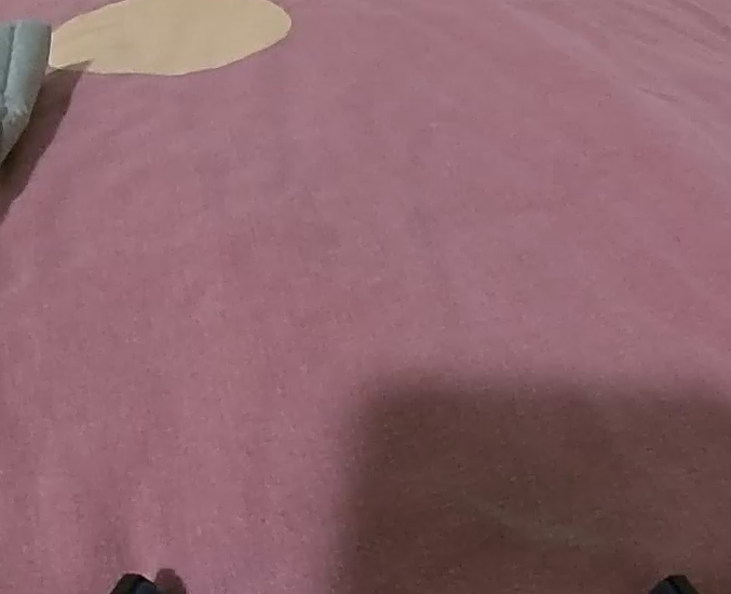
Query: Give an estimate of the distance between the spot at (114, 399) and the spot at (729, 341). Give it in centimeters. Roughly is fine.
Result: roughly 17cm
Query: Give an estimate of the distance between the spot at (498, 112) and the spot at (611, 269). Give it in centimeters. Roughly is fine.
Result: roughly 9cm
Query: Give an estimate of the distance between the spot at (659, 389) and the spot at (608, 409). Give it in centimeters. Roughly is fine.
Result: roughly 2cm
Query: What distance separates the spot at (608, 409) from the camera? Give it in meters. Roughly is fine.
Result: roughly 0.15m
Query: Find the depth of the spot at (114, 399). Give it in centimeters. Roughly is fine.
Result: roughly 15cm
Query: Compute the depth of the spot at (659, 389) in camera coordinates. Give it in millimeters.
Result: roughly 159mm
